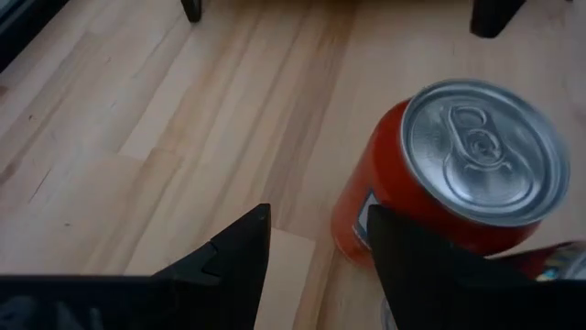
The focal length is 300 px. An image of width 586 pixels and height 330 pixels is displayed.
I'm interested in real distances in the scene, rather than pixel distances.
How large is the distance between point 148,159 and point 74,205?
58 mm

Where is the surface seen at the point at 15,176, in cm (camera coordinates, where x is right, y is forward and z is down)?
(-20.3, 21.3, 0.6)

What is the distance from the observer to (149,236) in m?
0.20

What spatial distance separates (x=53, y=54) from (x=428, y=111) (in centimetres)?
31.8

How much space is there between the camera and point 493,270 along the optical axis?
61 mm

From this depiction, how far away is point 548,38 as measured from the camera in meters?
0.29

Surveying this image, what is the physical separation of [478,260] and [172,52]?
0.927 ft

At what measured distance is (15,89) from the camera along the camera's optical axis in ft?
0.80

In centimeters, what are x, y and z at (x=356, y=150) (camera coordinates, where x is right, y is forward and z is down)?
(4.8, 23.2, -1.3)

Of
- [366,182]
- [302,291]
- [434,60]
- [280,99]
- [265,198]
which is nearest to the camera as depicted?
[366,182]

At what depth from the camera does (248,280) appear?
74 millimetres

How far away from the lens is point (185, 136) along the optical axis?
23.2 cm

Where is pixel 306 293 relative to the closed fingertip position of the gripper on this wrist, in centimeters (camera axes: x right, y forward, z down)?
(-0.3, 7.8, 6.1)

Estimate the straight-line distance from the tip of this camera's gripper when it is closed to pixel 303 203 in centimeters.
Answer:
10.4

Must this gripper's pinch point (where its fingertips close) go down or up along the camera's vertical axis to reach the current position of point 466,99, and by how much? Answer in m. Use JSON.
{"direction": "up", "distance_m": 0.043}

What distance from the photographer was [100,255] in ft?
0.63

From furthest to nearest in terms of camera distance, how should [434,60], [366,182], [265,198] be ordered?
[434,60]
[265,198]
[366,182]

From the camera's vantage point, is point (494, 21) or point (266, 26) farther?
point (266, 26)

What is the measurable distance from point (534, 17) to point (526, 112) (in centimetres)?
29.5

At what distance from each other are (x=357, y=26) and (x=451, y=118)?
22.5cm

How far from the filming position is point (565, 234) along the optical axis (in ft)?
0.69

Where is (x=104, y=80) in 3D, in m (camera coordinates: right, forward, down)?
(-0.163, 0.252, -0.075)

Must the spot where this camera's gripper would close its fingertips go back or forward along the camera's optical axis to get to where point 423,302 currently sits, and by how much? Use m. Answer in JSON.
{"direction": "back", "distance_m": 0.039}

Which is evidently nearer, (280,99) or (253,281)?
(253,281)

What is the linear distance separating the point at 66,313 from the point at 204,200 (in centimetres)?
18.0

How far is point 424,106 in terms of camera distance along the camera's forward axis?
0.336ft

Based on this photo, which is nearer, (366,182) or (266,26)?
(366,182)
